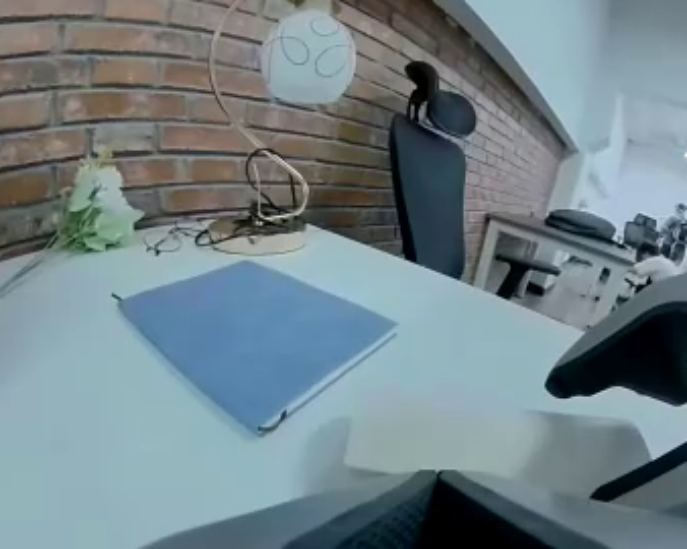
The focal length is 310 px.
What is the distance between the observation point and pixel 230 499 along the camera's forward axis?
11.9cm

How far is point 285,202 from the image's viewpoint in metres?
0.777

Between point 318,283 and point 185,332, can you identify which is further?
point 318,283

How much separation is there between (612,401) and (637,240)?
444.0 cm

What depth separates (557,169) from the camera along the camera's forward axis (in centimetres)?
219.6

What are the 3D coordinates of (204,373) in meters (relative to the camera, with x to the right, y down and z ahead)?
(-0.093, 0.061, 0.196)

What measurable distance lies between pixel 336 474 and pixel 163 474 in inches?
3.34

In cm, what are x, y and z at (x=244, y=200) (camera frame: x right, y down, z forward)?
(-22.0, -16.5, 70.9)

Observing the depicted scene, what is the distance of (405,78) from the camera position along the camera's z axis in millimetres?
874

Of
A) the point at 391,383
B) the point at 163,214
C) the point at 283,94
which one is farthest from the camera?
the point at 163,214

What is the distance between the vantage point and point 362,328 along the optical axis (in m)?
0.254

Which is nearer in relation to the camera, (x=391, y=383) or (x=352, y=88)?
(x=391, y=383)

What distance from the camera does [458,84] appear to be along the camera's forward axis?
1.032 metres

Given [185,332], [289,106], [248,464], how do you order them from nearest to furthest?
[248,464]
[185,332]
[289,106]

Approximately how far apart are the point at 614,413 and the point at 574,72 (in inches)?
87.65

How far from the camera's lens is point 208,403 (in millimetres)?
174

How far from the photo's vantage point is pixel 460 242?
981 millimetres

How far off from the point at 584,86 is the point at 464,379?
2.605 metres

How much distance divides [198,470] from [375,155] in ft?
2.981

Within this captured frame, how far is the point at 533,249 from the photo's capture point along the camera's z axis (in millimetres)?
1913

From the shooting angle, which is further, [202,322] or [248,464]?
[202,322]

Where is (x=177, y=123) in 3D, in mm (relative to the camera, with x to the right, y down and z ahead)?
(-320, -286, 568)

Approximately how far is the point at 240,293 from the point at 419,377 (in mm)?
186
